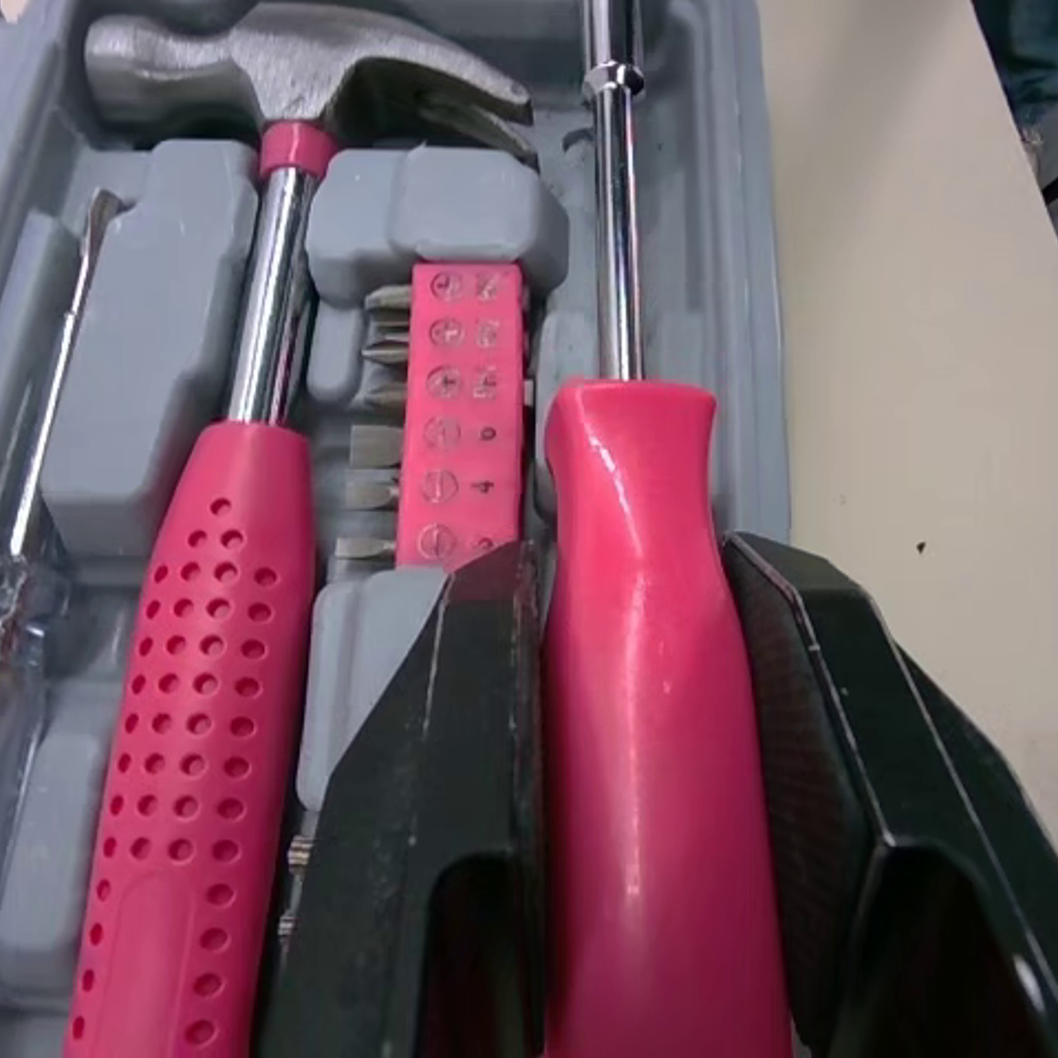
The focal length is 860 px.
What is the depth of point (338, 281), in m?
0.12
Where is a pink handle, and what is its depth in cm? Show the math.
Location: (210, 715)
Opposite edges: (118, 732), (290, 758)
Apparent span = √((290 - 118)² + (758 - 732)²) = 174 px
Physical span ≈ 1.9 cm
Depth = focal length · physical span / apparent span = 860 · 1.9 / 174 = 9.4 cm
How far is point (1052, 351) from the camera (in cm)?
14.3
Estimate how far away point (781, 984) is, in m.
0.07
